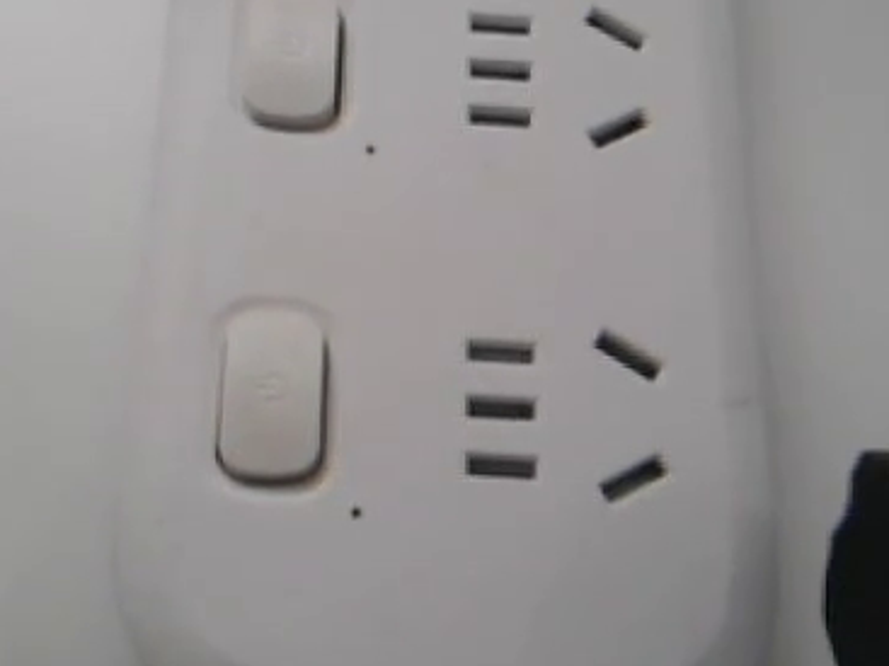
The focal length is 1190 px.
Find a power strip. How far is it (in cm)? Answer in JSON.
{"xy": [444, 490], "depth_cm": 12.0}
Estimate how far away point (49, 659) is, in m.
0.15
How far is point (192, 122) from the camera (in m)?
0.13
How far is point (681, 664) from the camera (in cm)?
11.6
